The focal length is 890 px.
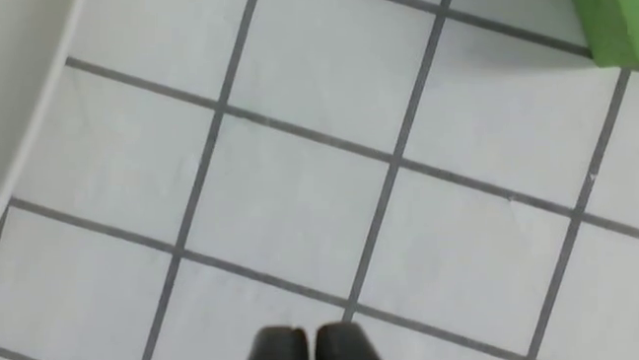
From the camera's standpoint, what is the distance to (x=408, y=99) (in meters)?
0.23

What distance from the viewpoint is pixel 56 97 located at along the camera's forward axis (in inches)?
9.24

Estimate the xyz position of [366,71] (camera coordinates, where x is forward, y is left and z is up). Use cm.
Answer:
(23.3, -1.2, 2.8)

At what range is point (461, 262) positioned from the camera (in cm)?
23.6

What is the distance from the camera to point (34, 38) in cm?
22.3

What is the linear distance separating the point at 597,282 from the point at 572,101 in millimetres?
47

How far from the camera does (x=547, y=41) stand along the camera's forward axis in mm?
232

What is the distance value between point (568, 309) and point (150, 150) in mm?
116

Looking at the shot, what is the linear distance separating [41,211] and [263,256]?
61mm

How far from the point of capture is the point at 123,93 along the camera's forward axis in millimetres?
235

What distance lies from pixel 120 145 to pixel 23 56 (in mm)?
34

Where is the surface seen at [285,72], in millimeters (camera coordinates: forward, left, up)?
(233, 9, 28)

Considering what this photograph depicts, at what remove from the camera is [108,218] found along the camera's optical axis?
9.32 inches

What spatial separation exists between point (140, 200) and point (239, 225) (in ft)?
0.09

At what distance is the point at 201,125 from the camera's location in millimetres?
235

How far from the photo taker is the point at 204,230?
0.775 ft

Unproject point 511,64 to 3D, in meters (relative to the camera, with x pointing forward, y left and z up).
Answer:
(0.232, -0.049, 0.030)

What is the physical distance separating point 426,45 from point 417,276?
60 millimetres
